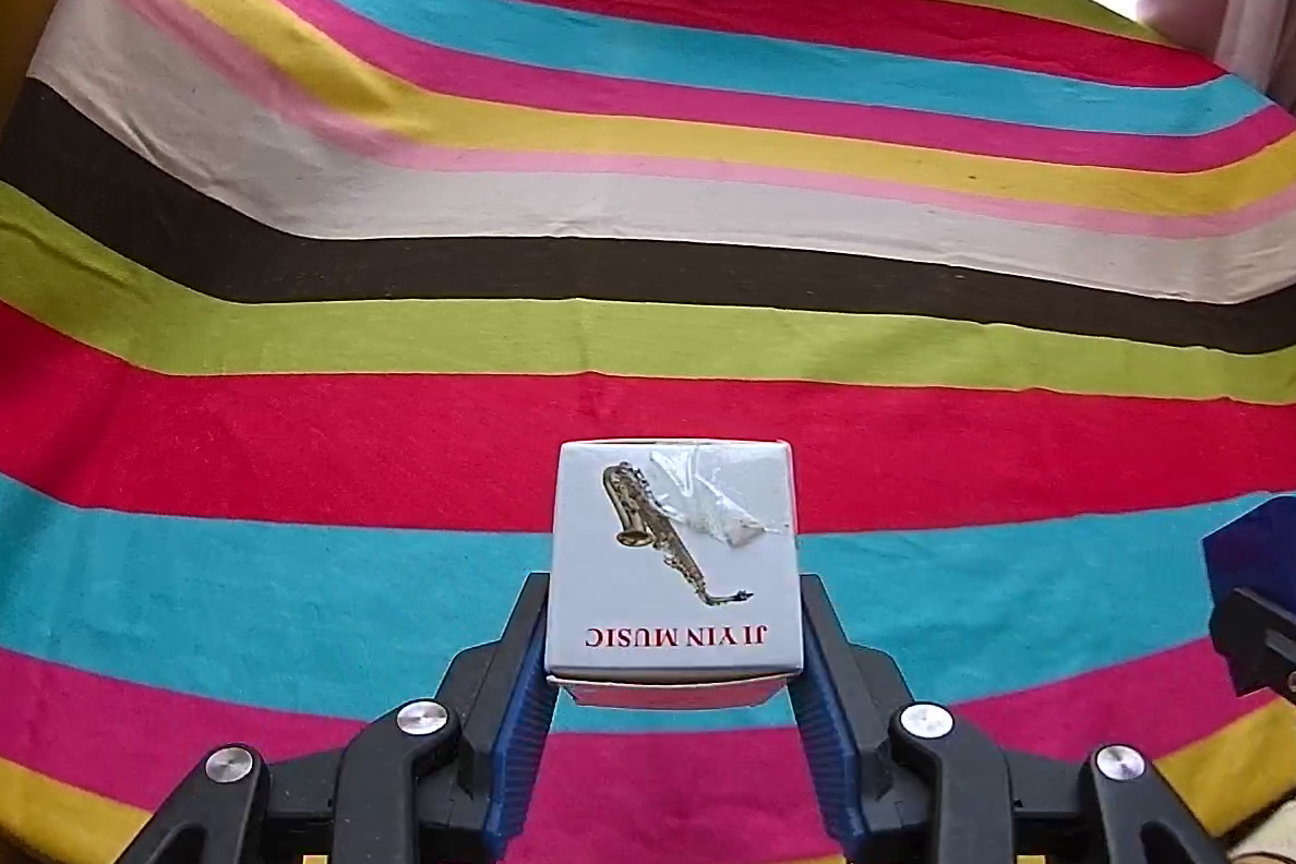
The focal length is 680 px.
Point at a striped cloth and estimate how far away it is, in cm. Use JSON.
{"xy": [381, 193], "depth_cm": 30.8}
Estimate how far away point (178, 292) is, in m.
0.238
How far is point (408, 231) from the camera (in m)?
0.294
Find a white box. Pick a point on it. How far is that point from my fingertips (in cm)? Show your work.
Where the fingertips would meet: pixel (667, 591), depth: about 13.1 cm
White box: pixel (671, 587), depth: about 10.0 cm
Ahead = object depth - fingertip depth = 10.0 - 13.1 = -3.1 cm
Right of the fingertips: about 0.1 cm
Down from the fingertips: about -0.9 cm
Straight-line distance = sqrt(ahead^2 + right^2 + down^2) = sqrt((-3.1)^2 + 0.1^2 + (-0.9)^2) = 3.2 cm
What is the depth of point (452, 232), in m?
0.296
